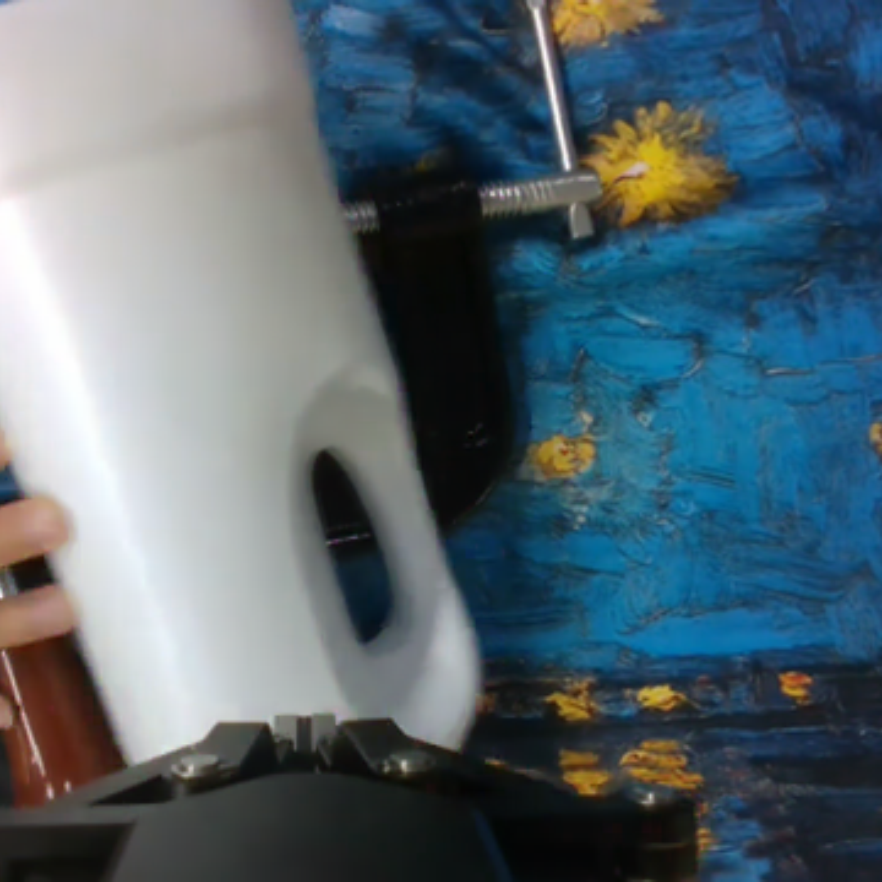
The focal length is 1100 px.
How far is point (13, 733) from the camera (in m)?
0.39
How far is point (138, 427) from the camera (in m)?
0.29
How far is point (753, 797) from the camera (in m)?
0.43
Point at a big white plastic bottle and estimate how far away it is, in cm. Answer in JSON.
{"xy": [91, 131], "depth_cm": 26.8}
